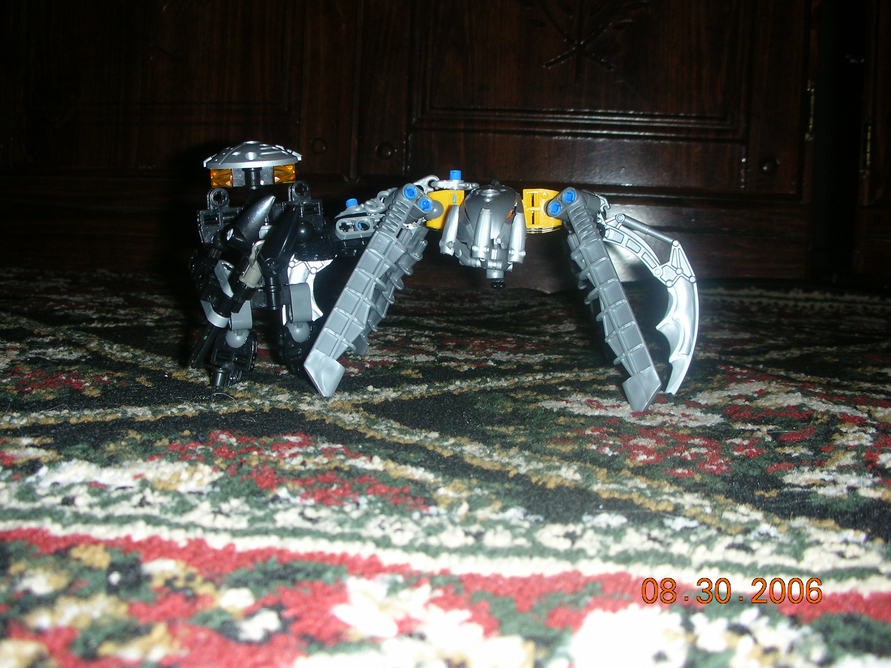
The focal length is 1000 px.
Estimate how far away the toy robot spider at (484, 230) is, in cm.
42.9
